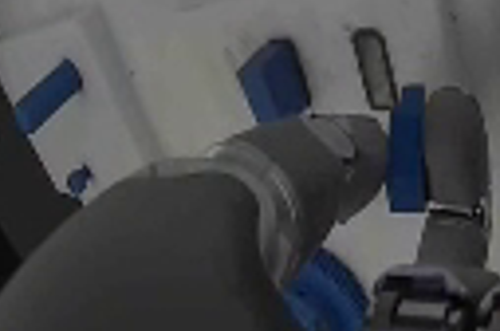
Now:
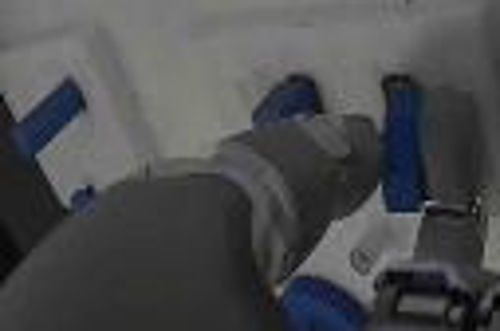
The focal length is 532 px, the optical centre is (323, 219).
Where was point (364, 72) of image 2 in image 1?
[336, 30]
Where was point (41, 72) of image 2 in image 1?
[40, 56]
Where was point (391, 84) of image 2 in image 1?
[361, 39]
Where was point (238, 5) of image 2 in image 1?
out of view
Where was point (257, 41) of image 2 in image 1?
[242, 9]
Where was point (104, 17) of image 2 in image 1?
out of view
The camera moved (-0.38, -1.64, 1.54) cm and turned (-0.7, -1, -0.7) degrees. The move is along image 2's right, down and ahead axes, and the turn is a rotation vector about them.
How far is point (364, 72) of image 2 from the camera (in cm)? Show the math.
Same point in image 1: (336, 30)
Lens distortion: too large to triangulate
Estimated depth ≈ 14.7 cm
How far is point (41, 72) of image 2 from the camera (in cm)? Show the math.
Same point in image 1: (40, 56)
Lens distortion: too large to triangulate
Estimated depth ≈ 26.0 cm
